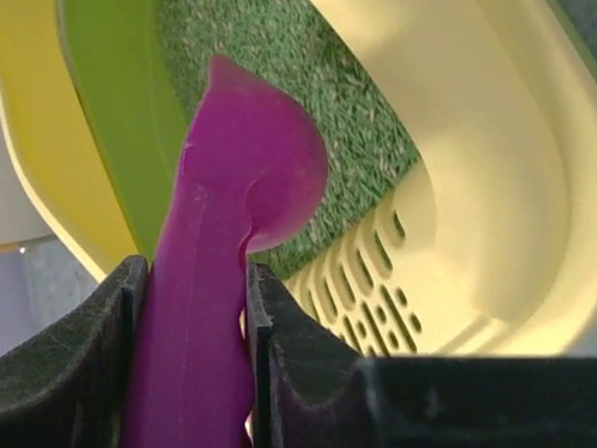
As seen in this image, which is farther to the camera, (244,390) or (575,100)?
(575,100)

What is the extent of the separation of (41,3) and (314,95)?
221 millimetres

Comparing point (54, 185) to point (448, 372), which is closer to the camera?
point (448, 372)

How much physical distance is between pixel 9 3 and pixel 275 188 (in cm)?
29.8

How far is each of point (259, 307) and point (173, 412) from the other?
2.3 cm

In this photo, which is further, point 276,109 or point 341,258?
point 341,258

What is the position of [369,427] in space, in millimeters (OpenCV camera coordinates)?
(4, 12, 38)

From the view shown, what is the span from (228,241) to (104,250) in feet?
0.744

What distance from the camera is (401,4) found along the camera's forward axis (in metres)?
0.169

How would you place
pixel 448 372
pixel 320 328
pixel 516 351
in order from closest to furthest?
pixel 448 372 → pixel 320 328 → pixel 516 351

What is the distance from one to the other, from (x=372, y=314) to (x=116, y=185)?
0.757 ft

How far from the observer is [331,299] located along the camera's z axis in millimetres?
248

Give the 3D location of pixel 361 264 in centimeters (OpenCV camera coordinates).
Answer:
(2.2, 1.5, 23.3)

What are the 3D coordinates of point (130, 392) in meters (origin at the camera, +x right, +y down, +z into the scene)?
(-0.028, 0.028, 0.100)

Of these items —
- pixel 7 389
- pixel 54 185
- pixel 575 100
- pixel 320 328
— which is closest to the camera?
pixel 7 389

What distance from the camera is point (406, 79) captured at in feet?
0.566

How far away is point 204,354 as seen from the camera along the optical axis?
115 millimetres

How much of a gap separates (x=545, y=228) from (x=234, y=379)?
0.101 meters

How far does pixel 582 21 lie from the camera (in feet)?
0.790

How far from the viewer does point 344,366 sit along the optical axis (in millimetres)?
84

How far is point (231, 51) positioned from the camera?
35.8 cm

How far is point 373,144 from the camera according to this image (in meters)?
0.291

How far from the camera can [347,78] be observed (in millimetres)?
294
